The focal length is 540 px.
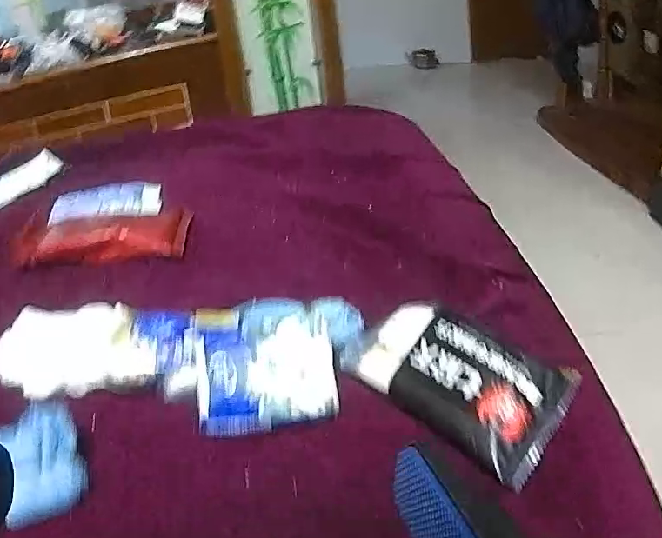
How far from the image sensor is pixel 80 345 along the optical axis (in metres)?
0.313

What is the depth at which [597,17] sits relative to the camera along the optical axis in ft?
8.627

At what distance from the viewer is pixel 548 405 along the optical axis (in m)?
0.254

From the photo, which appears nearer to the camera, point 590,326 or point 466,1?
point 590,326

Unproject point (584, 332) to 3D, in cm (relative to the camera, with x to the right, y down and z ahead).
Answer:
(77.8, 17.6, 148.7)

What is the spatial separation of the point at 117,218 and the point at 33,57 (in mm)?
978

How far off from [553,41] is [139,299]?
3.185m

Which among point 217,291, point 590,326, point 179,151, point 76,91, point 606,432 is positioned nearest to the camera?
point 606,432

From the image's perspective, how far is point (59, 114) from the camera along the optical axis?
46.72 inches

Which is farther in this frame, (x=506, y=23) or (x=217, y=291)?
(x=506, y=23)

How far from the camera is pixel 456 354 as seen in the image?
0.276 metres

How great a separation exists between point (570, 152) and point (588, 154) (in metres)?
0.146

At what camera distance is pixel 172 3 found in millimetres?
1236

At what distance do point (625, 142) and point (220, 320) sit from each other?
278.3 cm

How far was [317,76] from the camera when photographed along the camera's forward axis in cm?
143.6

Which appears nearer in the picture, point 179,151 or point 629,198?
point 179,151

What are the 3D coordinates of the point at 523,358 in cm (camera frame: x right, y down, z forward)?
(10.3, 4.5, 26.7)

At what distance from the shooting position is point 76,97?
1.180m

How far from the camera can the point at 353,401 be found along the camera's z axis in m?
0.297

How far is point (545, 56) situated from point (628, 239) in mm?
3211

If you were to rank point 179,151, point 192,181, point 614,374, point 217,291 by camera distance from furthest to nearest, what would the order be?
point 614,374 > point 179,151 > point 192,181 > point 217,291

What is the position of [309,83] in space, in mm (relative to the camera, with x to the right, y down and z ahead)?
(-44, -518, 1443)
